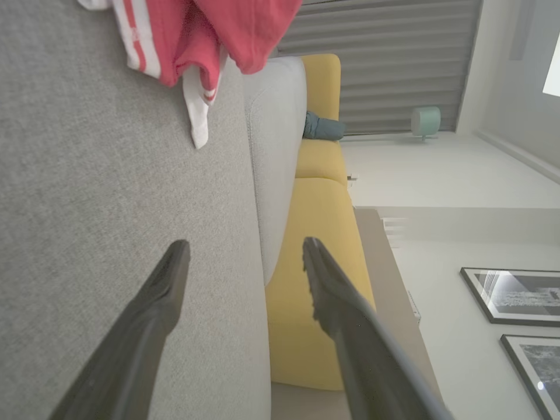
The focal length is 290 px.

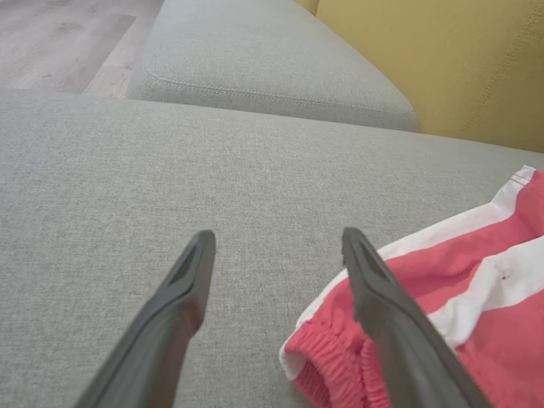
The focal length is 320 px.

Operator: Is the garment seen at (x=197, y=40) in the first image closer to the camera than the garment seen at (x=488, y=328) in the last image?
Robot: Yes.
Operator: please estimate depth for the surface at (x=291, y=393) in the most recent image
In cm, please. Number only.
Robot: 15.0
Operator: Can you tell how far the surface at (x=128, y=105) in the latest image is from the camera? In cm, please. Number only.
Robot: 35.3
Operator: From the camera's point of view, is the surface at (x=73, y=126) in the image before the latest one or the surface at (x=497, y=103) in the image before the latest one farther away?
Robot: surface at (x=497, y=103) in the image before the latest one
